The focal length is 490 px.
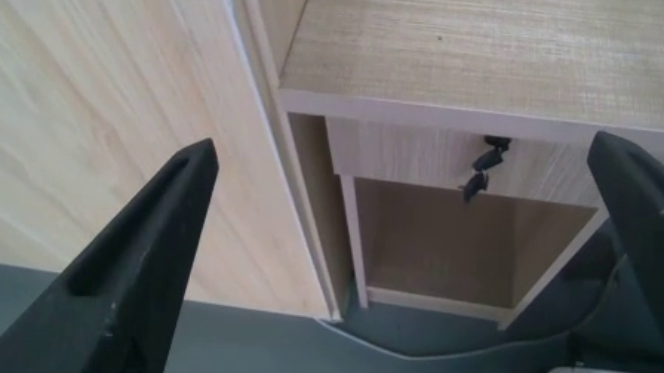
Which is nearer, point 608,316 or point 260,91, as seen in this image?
point 260,91

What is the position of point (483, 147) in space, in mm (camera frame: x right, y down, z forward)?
(124, -32, 403)

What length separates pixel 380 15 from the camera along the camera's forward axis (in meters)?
0.40

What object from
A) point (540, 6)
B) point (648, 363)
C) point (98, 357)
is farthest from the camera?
point (648, 363)

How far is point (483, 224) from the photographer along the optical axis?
92.1 cm

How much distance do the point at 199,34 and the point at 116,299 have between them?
0.27m

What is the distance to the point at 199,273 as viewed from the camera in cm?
77.6

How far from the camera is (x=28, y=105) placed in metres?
0.43

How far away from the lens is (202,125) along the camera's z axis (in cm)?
41.0

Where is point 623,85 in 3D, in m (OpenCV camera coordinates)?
(0.210, -0.073, 0.349)

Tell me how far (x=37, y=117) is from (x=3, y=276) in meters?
0.86

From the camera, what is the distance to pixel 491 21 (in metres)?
0.39

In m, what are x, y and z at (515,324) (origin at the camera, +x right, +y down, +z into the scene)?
(0.349, 0.265, 0.946)

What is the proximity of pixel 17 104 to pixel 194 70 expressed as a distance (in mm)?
194

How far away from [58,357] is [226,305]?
888 mm

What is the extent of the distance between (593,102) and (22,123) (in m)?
0.48

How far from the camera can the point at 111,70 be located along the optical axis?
1.202 ft

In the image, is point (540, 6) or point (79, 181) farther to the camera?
point (79, 181)

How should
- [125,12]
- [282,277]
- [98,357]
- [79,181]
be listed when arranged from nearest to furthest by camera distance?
[98,357] → [125,12] → [79,181] → [282,277]

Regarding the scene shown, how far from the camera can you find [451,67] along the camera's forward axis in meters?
0.37

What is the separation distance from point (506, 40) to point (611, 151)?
29.0 cm

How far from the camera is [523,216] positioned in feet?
2.78

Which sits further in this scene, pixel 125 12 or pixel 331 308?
pixel 331 308
